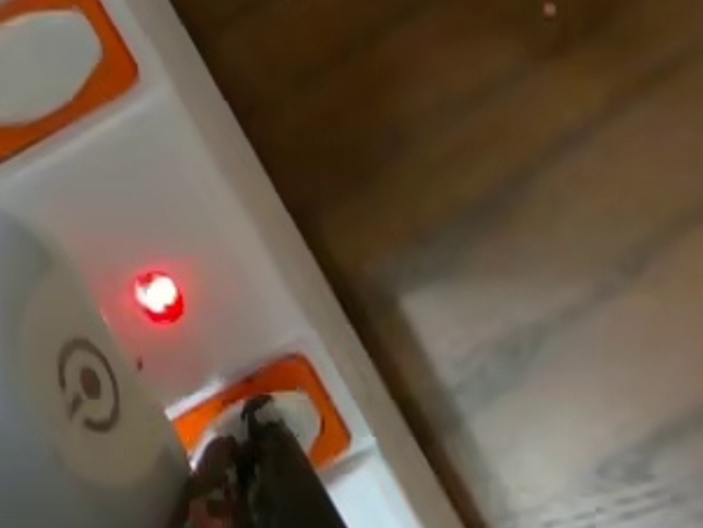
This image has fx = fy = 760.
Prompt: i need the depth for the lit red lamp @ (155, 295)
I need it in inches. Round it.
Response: 4 inches

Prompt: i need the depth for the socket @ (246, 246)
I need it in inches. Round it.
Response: 4 inches

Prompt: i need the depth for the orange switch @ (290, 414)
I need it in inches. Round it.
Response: 4 inches

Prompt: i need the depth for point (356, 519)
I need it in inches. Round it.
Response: 4 inches

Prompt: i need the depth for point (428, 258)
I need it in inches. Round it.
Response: 4 inches

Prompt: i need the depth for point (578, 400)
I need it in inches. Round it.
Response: 5 inches

